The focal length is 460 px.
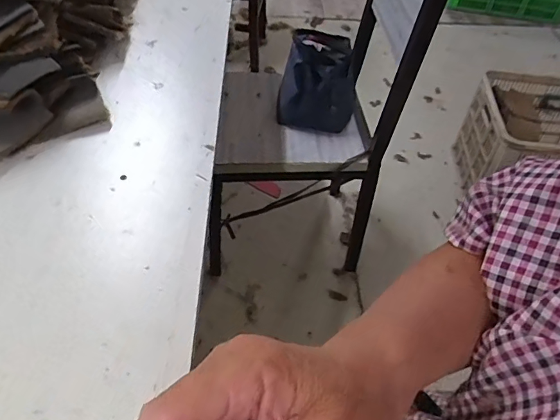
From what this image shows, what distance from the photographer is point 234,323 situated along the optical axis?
120.9 cm

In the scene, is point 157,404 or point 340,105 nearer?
point 157,404

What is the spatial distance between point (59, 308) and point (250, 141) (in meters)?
0.664

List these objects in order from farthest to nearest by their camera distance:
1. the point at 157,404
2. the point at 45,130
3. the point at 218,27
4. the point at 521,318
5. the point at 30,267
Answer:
the point at 218,27 → the point at 45,130 → the point at 30,267 → the point at 521,318 → the point at 157,404

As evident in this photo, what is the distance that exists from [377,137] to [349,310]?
48.5 cm

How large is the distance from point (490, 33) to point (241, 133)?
179.8 cm

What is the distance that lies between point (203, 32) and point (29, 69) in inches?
11.67

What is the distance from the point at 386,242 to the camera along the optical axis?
1.418m

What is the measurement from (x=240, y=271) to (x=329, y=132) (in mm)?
451

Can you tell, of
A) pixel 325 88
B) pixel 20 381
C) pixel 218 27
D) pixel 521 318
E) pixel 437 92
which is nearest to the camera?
pixel 521 318

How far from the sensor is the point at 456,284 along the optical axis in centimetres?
32.1

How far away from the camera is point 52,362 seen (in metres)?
0.365

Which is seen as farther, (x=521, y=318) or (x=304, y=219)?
(x=304, y=219)

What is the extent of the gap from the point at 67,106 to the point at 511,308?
0.536 metres

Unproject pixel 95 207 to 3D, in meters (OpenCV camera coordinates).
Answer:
(-0.198, -0.002, 0.481)

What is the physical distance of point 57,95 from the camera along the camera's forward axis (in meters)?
0.570

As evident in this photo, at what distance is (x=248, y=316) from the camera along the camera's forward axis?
1224 millimetres

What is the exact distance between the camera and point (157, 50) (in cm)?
71.4

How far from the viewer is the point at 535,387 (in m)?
0.266

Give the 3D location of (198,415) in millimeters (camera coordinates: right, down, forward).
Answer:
(-31, 76, 169)

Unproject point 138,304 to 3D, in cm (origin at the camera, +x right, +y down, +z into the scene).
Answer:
(-12.9, 8.5, 41.0)

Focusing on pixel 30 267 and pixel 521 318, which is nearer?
pixel 521 318

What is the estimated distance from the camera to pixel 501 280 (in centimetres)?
30.7
